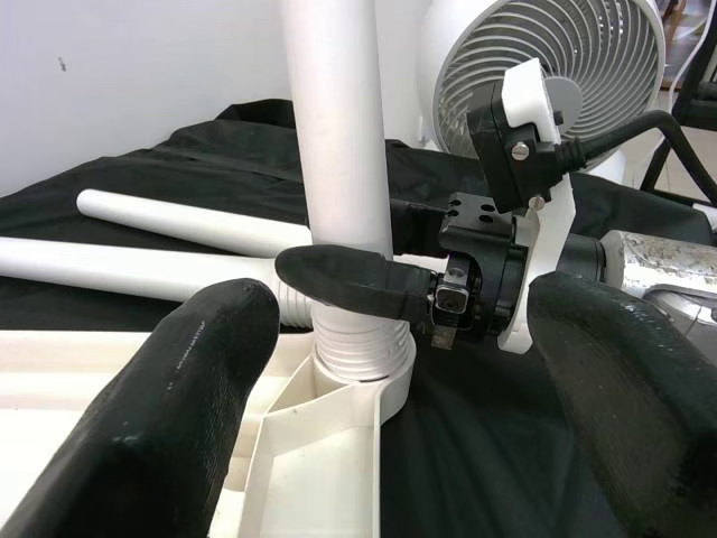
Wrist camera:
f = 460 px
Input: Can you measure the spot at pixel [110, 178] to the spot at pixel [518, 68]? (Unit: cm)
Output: About 45.1 cm.
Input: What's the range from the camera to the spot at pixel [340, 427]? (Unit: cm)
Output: About 23.2 cm.
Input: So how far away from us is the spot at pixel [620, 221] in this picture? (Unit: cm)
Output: About 44.5 cm.
